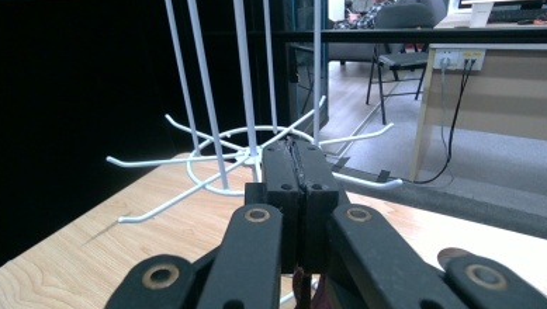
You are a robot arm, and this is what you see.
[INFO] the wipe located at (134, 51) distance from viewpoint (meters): wipe not visible
[INFO] the spot at (405, 139) depth (from camera) (meters): 2.00
[INFO] the rack located at (249, 155) vs the spot at (352, 295) farther: rack located at (249, 155)
